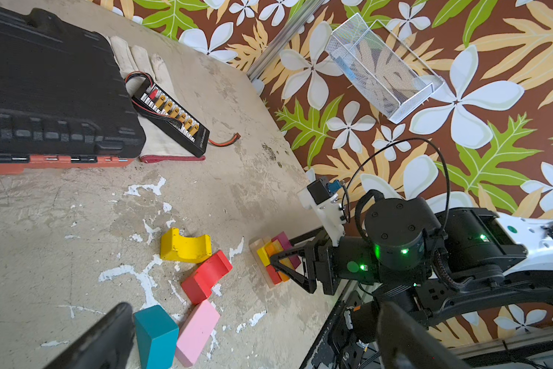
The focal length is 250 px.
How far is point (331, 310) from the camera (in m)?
0.509
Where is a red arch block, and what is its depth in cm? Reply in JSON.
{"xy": [216, 267], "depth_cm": 33.6}
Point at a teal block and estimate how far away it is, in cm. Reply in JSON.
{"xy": [157, 328], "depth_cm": 24.4}
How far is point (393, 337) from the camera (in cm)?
8.5
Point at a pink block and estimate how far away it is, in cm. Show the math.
Position in the image: (196, 330)
Edges: (182, 325), (208, 339)
Apparent span = √((208 - 182)² + (339 - 325)²) = 30 px
Actual span ≈ 3.4 cm
Distance from the camera = focal length · actual span / apparent span = 250 · 3.4 / 30 = 28.3 cm
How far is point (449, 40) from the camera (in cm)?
63.5
